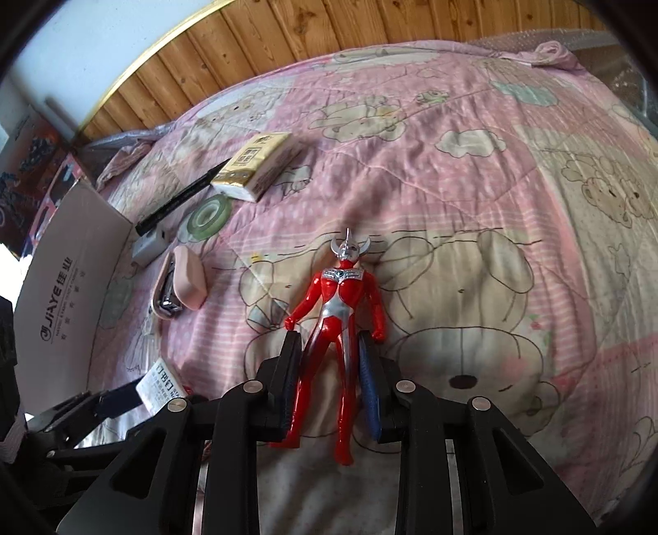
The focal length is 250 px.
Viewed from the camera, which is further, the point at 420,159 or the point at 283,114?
the point at 283,114

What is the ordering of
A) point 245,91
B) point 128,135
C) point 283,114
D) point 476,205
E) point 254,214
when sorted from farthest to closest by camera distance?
point 128,135
point 245,91
point 283,114
point 254,214
point 476,205

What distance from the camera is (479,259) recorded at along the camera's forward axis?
12.6 centimetres

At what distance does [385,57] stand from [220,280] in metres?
0.444

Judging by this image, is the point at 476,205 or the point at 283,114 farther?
the point at 283,114

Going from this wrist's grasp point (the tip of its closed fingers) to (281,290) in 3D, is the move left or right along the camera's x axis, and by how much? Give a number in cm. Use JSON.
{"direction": "left", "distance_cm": 2.9}

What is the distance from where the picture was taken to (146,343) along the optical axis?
17.7cm

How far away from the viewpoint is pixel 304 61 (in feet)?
1.187

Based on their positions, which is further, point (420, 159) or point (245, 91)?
point (245, 91)

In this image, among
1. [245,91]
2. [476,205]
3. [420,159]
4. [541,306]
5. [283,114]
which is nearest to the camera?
[541,306]

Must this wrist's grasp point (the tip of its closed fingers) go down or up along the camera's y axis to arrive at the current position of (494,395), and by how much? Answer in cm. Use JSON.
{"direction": "down", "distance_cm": 2.3}

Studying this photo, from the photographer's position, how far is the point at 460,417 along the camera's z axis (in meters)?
0.065

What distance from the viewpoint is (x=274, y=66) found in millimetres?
379

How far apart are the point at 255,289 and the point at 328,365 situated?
7.2cm

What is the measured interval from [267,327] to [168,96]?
2.084 ft

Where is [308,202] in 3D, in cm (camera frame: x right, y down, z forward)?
(-1.3, -5.3, 18.6)

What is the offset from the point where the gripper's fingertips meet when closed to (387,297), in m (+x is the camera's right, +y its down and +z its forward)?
(0.032, -0.023, 0.005)

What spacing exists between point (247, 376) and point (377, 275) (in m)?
0.096

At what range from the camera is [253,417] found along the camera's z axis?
6.7cm

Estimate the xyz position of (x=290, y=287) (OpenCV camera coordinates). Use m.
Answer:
(-0.022, 0.009, 0.155)

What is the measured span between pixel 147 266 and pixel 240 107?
12.72 inches

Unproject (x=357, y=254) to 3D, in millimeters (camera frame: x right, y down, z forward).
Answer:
(17, -10, 139)

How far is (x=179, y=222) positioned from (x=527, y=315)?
311 mm

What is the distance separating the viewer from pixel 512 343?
0.100 metres

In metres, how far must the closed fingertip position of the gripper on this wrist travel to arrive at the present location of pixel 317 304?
0.023

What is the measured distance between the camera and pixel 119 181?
18.07 inches

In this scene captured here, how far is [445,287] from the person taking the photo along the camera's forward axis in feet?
0.412
